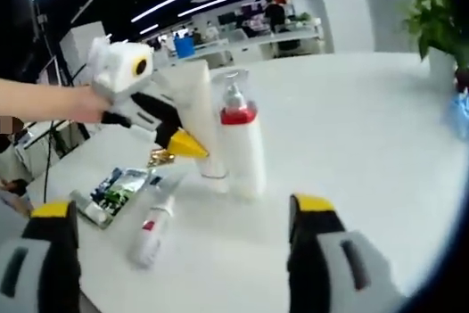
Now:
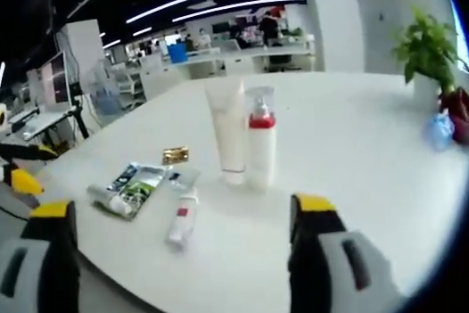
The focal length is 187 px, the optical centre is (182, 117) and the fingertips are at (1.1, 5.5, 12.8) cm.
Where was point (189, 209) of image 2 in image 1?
[156, 222]
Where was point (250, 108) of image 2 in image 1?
[221, 99]
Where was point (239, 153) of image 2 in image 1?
[216, 156]
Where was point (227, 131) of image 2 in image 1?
[197, 130]
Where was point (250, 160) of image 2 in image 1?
[230, 164]
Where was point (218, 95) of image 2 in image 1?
[179, 87]
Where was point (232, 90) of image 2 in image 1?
[195, 80]
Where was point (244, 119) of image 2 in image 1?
[215, 113]
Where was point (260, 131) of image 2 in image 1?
[237, 128]
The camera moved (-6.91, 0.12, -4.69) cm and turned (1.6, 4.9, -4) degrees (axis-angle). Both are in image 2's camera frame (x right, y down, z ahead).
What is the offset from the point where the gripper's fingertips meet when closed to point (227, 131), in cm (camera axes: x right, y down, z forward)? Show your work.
In image 1: (197, 130)
Lens distortion: small
Corrected for the turn = (197, 130) rotated by (-1.6, -4.9, 4) degrees = (180, 136)
Disparity in x = 180 - 227 = -47 px
Pixels from centre = 180 - 182 = -2 px
Depth = (focal length * move right - pixels from centre * move ahead) / disparity = (187 * (-6.91) - (-2) * (-4.69)) / (-47) = (-1292.17 - 9.38) / (-47) = -1301.55 / (-47) = 27.7 cm
Right of the camera ≈ 6.9 cm
Down from the camera ≈ 2.1 cm
From the fingertips = (right, down, depth) - fingertips = (6.9, 2.1, 27.7) - (1.1, 5.5, 12.8) = (5.8, -3.4, 14.9) cm
Between the fingers? no
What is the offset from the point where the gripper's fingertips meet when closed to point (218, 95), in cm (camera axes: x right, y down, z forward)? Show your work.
In image 1: (179, 87)
Lens distortion: small
Corrected for the turn = (179, 87) rotated by (-1.6, -4.9, 4) degrees = (165, 92)
Disparity in x = 165 - 218 = -53 px
Pixels from centre = 165 - 182 = -17 px
Depth = (focal length * move right - pixels from centre * move ahead) / disparity = (187 * (-6.91) - (-17) * (-4.69)) / (-53) = (-1292.17 - 79.73) / (-53) = -1371.9 / (-53) = 25.9 cm
Right of the camera = (x - centre x) * depth / focal length = (218 - 182) * 25.9 / 187 = 5.0 cm
Down from the camera = (y - centre y) * depth / focal length = (95 - 117) * 25.9 / 187 = -3.0 cm
From the fingertips = (right, down, depth) - fingertips = (5.0, -3.0, 25.9) - (1.1, 5.5, 12.8) = (3.9, -8.5, 13.1) cm
Between the fingers? no
